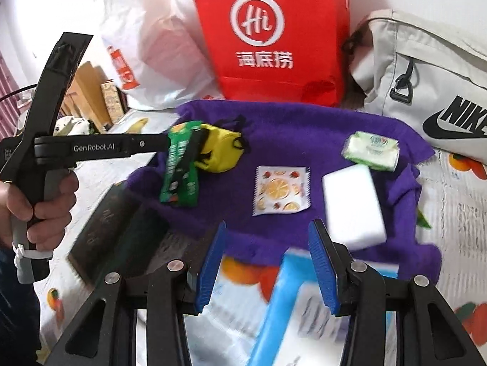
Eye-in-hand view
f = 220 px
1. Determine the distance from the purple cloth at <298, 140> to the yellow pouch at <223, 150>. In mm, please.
approx. 105 mm
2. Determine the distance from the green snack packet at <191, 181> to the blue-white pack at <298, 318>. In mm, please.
approx. 200 mm
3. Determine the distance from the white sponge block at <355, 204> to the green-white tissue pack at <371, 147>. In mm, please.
approx. 57 mm
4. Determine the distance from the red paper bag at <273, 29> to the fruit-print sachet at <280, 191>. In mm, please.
approx. 223 mm
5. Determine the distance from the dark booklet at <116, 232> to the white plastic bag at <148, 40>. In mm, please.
approx. 309 mm
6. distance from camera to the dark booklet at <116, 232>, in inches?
approx. 7.0 in
